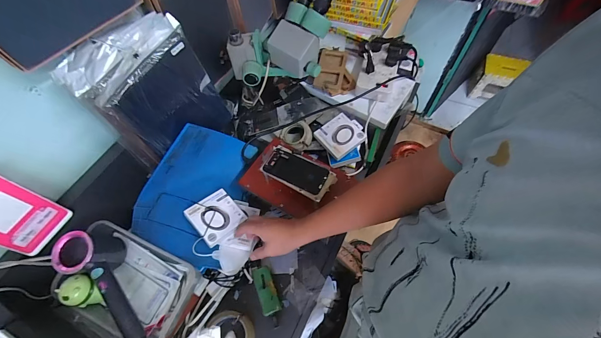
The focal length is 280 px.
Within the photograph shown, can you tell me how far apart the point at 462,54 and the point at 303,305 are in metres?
1.466

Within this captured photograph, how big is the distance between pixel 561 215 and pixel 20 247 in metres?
0.739

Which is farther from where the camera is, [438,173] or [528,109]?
[438,173]

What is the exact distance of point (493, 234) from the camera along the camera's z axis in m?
0.218

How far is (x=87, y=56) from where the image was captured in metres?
0.466

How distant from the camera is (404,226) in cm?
40.9

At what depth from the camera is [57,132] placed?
1.730 feet

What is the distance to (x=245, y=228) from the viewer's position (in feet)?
1.967

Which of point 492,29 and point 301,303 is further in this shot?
point 492,29

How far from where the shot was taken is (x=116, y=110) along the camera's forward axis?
1.602 feet

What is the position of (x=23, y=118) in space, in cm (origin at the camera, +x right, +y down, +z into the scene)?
(-48.9, -8.9, 48.4)

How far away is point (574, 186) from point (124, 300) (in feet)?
2.100

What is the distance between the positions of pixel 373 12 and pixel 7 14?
0.830 metres

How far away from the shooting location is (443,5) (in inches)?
45.91

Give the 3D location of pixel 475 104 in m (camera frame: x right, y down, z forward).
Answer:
(1.136, -0.421, 1.820)

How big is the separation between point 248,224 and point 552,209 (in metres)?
0.512

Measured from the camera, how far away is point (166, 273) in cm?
57.8

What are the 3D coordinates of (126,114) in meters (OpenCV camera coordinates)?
(-0.322, -0.100, 0.509)

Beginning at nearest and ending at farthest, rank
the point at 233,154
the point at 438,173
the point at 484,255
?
1. the point at 484,255
2. the point at 438,173
3. the point at 233,154

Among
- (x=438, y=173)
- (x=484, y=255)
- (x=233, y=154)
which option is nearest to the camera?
(x=484, y=255)

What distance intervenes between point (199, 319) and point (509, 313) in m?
0.587

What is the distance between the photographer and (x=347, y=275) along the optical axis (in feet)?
4.539

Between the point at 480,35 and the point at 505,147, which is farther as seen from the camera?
the point at 480,35
